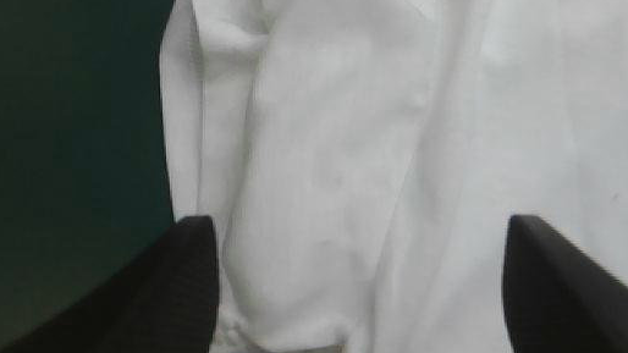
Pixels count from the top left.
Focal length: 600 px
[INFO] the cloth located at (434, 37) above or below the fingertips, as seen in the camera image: above
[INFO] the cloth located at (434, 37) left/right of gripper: right
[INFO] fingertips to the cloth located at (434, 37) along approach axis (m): 0.149
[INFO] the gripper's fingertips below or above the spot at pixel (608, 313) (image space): above
